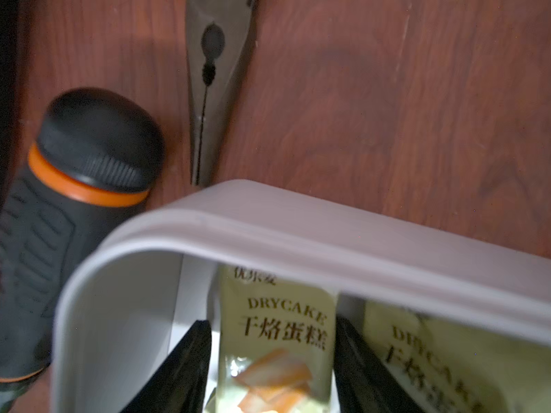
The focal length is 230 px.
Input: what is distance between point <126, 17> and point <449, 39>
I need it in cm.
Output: 11.4
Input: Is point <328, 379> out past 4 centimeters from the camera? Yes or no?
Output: Yes
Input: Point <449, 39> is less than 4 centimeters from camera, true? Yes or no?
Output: No
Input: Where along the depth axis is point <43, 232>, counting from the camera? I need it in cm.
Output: 7.1
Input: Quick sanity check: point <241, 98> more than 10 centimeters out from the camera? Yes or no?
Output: No
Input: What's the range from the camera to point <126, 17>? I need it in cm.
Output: 8.3
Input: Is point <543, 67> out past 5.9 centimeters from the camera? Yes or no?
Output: Yes
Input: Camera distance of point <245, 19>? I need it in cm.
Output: 7.6
